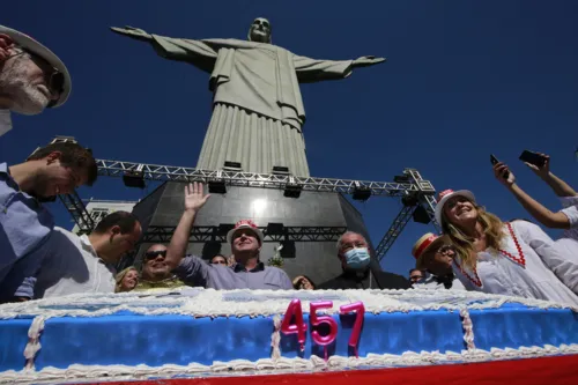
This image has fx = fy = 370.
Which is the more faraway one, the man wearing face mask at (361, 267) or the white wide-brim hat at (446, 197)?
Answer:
The man wearing face mask is further away.
